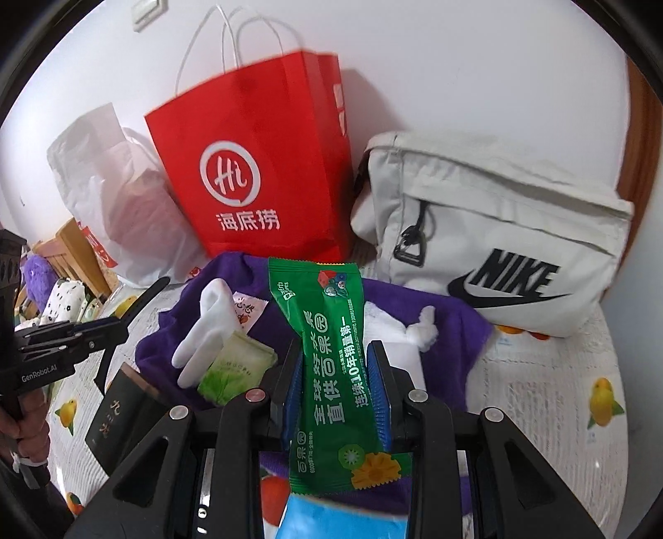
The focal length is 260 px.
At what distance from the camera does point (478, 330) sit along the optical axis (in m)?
0.217

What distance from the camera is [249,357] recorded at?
227 mm

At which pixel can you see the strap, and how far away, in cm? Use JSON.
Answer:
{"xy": [422, 222], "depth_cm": 22.8}

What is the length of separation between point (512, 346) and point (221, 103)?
0.405 meters

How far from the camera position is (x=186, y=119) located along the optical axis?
8.16 inches

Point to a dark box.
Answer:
(120, 411)

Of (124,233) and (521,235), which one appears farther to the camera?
(124,233)

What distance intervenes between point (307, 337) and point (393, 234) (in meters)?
0.176

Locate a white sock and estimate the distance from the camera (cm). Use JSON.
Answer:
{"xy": [207, 328], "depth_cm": 25.6}

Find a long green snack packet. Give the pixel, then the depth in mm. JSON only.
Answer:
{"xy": [327, 332], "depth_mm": 116}

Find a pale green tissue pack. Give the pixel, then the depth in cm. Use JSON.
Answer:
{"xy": [236, 369], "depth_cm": 21.9}

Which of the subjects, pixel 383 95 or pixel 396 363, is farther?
pixel 383 95

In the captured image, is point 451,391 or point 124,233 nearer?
point 451,391

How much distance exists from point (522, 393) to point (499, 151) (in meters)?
0.245

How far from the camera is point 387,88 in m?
0.252

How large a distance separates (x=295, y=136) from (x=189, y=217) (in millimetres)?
216

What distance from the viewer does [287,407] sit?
7.1 cm

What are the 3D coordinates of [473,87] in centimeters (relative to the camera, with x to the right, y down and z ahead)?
(17.4, -24.9, 22.0)

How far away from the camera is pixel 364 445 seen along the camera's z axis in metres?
0.085

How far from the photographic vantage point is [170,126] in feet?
0.703

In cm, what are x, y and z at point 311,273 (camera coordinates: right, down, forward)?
(-1.3, -0.4, 13.0)

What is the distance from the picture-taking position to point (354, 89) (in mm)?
262

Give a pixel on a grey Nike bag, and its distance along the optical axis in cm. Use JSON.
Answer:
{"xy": [497, 232], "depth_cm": 19.4}
